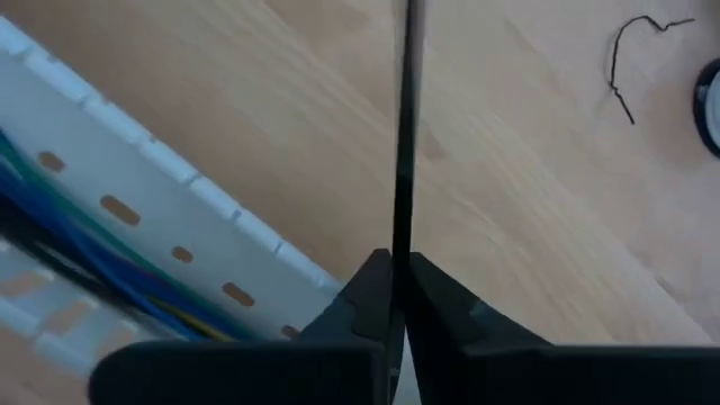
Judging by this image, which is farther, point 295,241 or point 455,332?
point 295,241

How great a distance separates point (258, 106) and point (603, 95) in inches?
7.48

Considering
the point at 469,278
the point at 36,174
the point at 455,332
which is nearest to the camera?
the point at 455,332

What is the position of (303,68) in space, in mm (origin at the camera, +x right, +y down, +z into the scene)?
(-28, -62, 166)

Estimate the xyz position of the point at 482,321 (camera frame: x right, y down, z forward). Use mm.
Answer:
(21, 21, 66)

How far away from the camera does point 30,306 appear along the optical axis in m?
0.137

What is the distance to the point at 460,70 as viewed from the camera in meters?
0.185

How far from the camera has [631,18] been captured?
0.214 meters

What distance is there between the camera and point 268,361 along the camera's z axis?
36mm

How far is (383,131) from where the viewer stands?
6.86 inches

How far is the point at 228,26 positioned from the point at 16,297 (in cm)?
13.5

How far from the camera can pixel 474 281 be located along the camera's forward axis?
18.4cm

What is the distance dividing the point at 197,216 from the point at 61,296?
58mm

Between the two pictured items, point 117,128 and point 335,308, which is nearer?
point 335,308

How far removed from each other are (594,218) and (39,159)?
0.263 metres

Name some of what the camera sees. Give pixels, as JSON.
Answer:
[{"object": "thin black ziptie", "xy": [405, 135]}]

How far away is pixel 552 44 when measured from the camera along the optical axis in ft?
0.656

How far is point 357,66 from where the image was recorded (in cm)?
17.2
